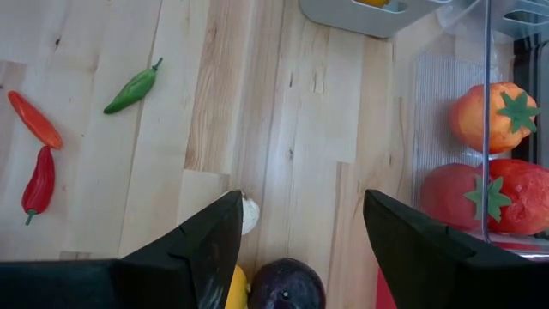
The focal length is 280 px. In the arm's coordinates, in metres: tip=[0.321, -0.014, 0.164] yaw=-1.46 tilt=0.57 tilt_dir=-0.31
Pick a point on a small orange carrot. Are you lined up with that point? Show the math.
Small orange carrot: pixel (39, 124)
Where the gripper would land: (244, 200)
Error right in the picture ≈ -0.171 m
Error up in the picture ≈ 0.059 m
Picture right, in the arm's axes = (cos(yaw), sin(yaw)) = (cos(-1.46), sin(-1.46)) = (0.111, -0.994)
Picture up, in the arm's axes = (-sin(yaw), cos(yaw)) = (0.994, 0.111)
Move = error right × picture right + error up × picture up = -0.171 × (0.111, -0.994) + 0.059 × (0.994, 0.111) = (0.040, 0.177) m
Goal = tip + move = (0.321, -0.014) + (0.040, 0.177) = (0.361, 0.163) m
Length of the move = √(0.040² + 0.177²) = 0.181 m
Lined up (within 0.02 m)? 0.181 ≥ 0.02, so no
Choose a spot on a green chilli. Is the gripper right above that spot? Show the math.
Green chilli: pixel (134, 91)
Where the gripper would land: (244, 200)
Error right in the picture ≈ -0.102 m
Error up in the picture ≈ 0.094 m
Picture right, in the arm's axes = (cos(yaw), sin(yaw)) = (cos(-1.46), sin(-1.46)) = (0.111, -0.994)
Picture up, in the arm's axes = (-sin(yaw), cos(yaw)) = (0.994, 0.111)
Move = error right × picture right + error up × picture up = -0.102 × (0.111, -0.994) + 0.094 × (0.994, 0.111) = (0.082, 0.112) m
Goal = tip + move = (0.321, -0.014) + (0.082, 0.112) = (0.403, 0.098) m
Length of the move = √(0.082² + 0.112²) = 0.139 m
Lined up (within 0.02 m)? 0.139 ≥ 0.02, so no
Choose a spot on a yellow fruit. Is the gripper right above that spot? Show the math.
Yellow fruit: pixel (238, 287)
Where the gripper would land: (244, 200)
Error right in the picture ≈ -0.008 m
Error up in the picture ≈ -0.071 m
Picture right, in the arm's axes = (cos(yaw), sin(yaw)) = (cos(-1.46), sin(-1.46)) = (0.111, -0.994)
Picture up, in the arm's axes = (-sin(yaw), cos(yaw)) = (0.994, 0.111)
Move = error right × picture right + error up × picture up = -0.008 × (0.111, -0.994) + (-0.071) × (0.994, 0.111) = (-0.071, 0.000) m
Goal = tip + move = (0.321, -0.014) + (-0.071, 0.000) = (0.250, -0.014) m
Length of the move = √((-0.071)² + 0.000²) = 0.071 m
Lined up (within 0.02 m)? 0.071 ≥ 0.02, so no
